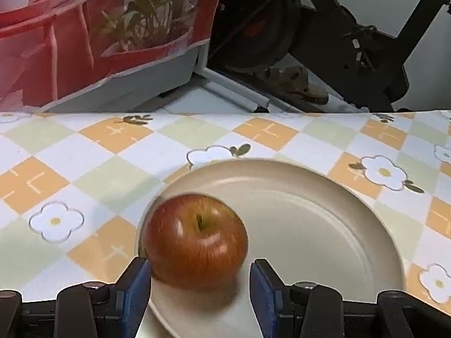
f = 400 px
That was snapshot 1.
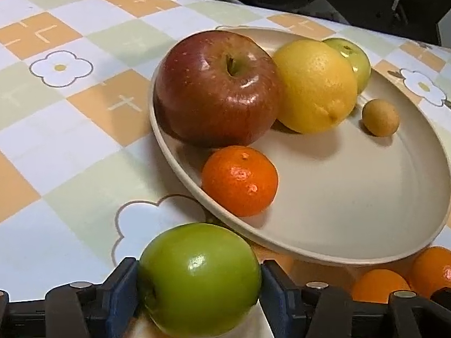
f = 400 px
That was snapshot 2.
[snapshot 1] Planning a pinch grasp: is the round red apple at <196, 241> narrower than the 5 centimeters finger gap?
No
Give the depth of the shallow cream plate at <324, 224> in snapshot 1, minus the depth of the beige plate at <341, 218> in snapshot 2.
11.1 centimeters
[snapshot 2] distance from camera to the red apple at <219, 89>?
18.7 centimeters
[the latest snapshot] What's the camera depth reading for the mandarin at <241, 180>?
18.4 centimeters
